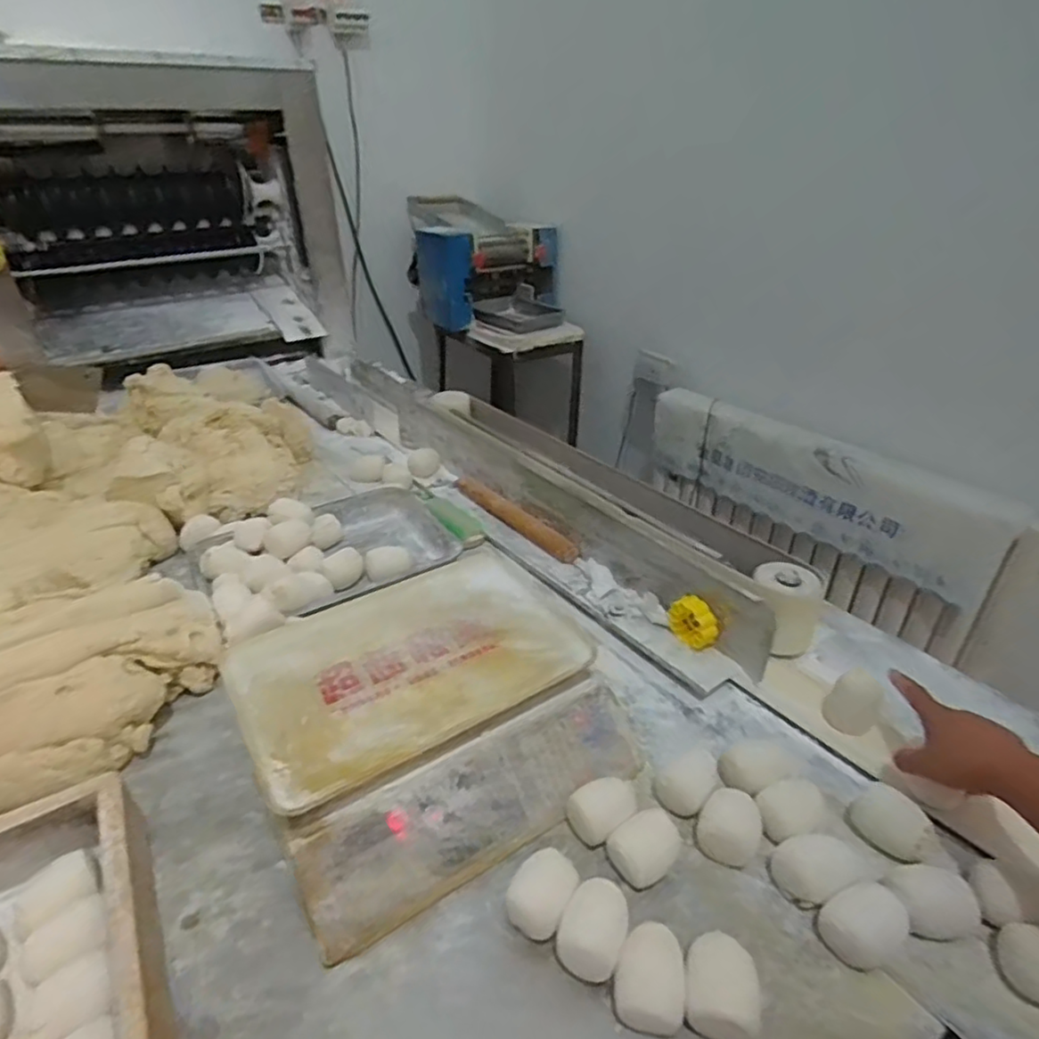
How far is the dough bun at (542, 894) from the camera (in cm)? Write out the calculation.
Edges: (559, 851), (521, 932)
True size parallel to the image plane: about 7.5 cm
Size in pixels = sqrt((559 - 521)^2 + (932 - 851)^2) = 89 px
Focal length: about 630 px
Depth = focal length * true size / size in pixels = 630 * 7.5 / 89 = 53.1 cm
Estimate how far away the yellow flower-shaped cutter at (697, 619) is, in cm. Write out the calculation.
Edges: (676, 599), (712, 647)
True size parallel to the image plane: about 7.4 cm
Size in pixels = sqrt((712 - 676)^2 + (647 - 599)^2) = 60 px
Depth = focal length * true size / size in pixels = 630 * 7.4 / 60 = 77.7 cm
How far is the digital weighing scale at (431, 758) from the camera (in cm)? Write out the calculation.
Edges: (275, 822), (609, 689)
True size parallel to the image plane: about 37.4 cm
Size in pixels = sqrt((609 - 275)^2 + (822 - 689)^2) = 360 px
Depth = focal length * true size / size in pixels = 630 * 37.4 / 360 = 65.5 cm
